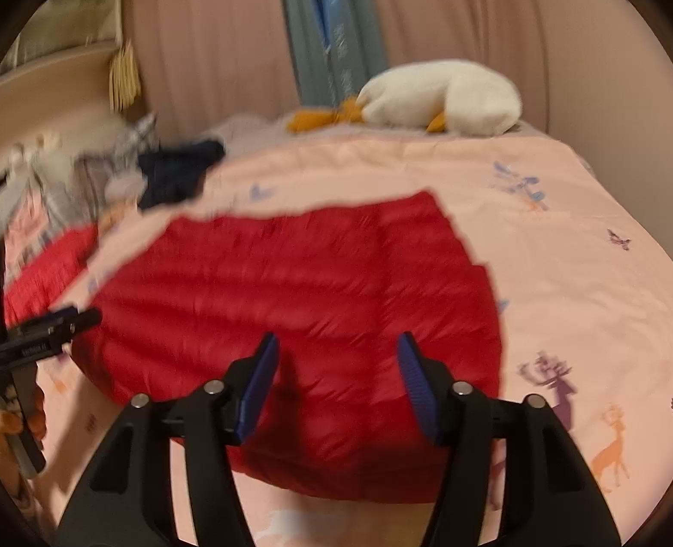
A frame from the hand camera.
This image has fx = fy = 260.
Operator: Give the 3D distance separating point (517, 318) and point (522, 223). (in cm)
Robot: 18.6 cm or so.
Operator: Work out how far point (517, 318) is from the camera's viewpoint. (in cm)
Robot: I'd say 19.9 cm.
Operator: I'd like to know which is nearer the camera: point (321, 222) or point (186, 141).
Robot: Point (321, 222) is closer.
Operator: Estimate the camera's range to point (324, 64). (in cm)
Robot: About 96.7 cm from the camera.
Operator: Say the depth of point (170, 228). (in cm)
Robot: I'd say 32.6 cm.
